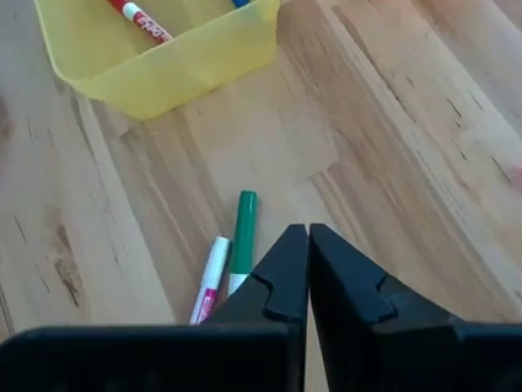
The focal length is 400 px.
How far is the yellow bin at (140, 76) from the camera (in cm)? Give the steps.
Actual size: about 12.6 cm
Opposite edges: (43, 34), (274, 34)
Size in the image = 274 - 43 = 231 px
Depth = focal length * actual size / size in the image = 400 * 12.6 / 231 = 21.8 cm
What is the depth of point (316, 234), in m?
0.10
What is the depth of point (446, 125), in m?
0.23
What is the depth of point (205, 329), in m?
0.04
